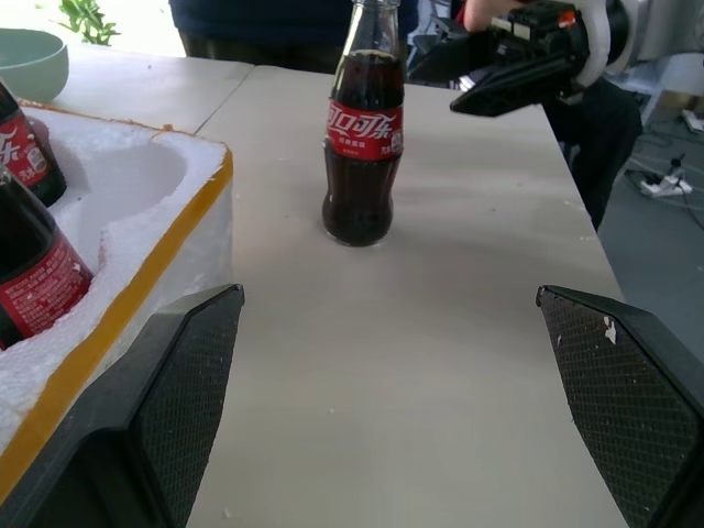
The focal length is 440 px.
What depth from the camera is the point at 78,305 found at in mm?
163

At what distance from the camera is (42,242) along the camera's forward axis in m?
0.152

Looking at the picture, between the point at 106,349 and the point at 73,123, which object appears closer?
the point at 106,349

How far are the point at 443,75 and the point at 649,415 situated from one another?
0.332 meters

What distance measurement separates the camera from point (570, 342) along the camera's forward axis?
0.089 meters

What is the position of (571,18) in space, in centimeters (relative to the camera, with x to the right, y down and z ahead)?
(13.9, -15.6, 27.2)

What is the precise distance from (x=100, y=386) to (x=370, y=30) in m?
0.264

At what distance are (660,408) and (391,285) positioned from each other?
25.6cm

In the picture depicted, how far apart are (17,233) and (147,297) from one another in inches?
2.20

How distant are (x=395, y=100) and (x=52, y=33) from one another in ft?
1.532

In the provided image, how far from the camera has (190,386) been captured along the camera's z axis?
0.072 metres

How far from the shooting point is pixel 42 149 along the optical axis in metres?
0.232

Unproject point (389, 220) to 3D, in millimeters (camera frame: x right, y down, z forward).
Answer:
(31, -36, 351)

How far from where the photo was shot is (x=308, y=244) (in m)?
0.347

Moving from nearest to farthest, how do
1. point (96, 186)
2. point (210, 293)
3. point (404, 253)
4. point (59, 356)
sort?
1. point (210, 293)
2. point (59, 356)
3. point (96, 186)
4. point (404, 253)

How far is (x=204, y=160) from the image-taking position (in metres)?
0.232

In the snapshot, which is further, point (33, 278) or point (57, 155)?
point (57, 155)

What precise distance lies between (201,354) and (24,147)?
214 millimetres

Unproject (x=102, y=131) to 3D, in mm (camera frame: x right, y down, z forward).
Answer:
(-143, -77, 248)

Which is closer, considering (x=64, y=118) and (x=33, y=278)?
(x=33, y=278)

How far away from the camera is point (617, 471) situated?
7.3cm

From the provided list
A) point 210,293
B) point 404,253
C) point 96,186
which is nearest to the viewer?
point 210,293

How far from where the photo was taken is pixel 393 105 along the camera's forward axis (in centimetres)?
28.4
